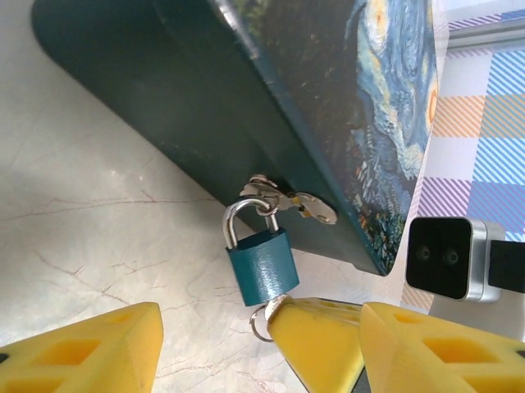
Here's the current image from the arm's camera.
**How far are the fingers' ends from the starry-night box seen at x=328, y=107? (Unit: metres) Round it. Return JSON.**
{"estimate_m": 0.06}

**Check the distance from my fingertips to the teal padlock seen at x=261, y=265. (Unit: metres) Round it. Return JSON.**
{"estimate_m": 0.03}

